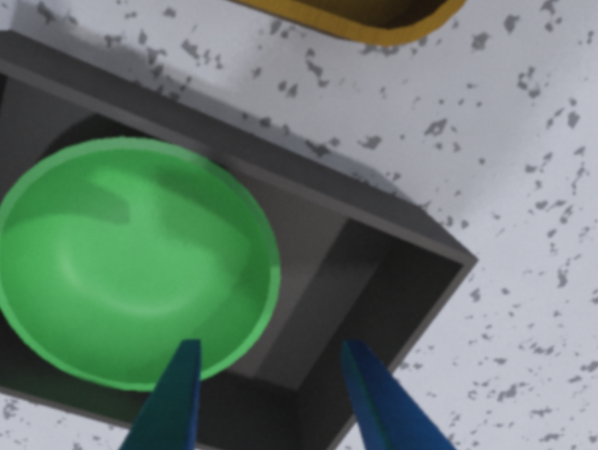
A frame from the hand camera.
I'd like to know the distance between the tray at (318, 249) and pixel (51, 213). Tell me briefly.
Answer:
My estimate is 3.6 inches.
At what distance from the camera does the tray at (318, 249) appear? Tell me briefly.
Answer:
About 6.6 inches.
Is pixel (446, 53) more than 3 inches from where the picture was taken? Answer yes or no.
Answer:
yes
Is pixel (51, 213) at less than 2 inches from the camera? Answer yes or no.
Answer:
no
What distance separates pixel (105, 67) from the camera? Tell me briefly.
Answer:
Pixel (105, 67) sits about 5.2 inches away.
